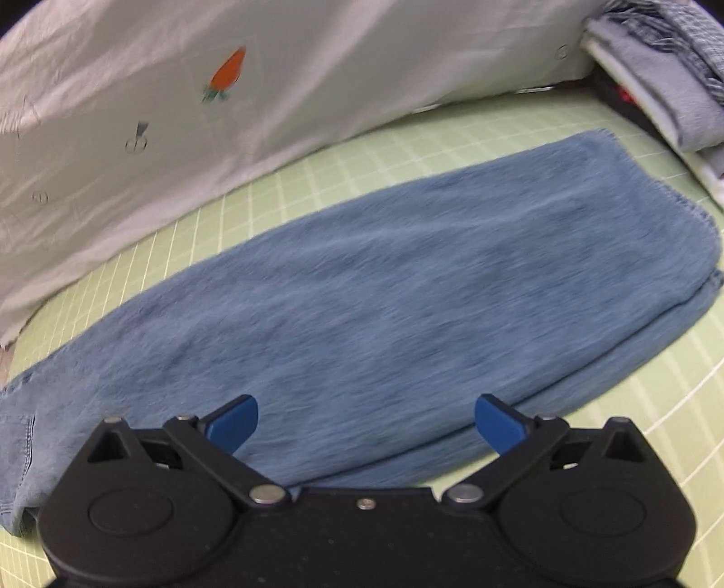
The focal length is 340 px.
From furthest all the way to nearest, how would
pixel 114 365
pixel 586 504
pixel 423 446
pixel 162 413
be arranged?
pixel 114 365 > pixel 162 413 > pixel 423 446 > pixel 586 504

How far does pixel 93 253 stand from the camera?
0.380m

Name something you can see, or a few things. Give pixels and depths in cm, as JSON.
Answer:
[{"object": "white carrot-print shirt", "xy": [181, 90], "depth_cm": 26.7}, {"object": "jeans", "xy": [362, 290], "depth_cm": 25.7}]

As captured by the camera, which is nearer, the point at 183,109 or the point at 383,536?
the point at 383,536

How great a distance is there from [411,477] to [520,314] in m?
0.131

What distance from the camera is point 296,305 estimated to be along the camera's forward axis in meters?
0.261

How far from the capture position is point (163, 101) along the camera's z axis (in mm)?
267

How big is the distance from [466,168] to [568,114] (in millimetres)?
242

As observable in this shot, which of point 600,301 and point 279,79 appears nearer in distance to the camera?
point 600,301

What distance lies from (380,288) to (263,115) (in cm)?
27.3

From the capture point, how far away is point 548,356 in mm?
195

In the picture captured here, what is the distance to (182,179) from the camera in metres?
0.363

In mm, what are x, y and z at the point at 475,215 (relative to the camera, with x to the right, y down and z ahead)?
(92, -85, 274)

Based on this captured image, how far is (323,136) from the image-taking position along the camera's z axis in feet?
1.287

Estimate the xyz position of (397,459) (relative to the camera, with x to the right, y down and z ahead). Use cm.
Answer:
(1.7, 8.6, 18.5)

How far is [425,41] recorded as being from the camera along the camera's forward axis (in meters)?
0.298

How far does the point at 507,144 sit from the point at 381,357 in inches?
11.65

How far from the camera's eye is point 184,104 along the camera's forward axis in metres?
0.284
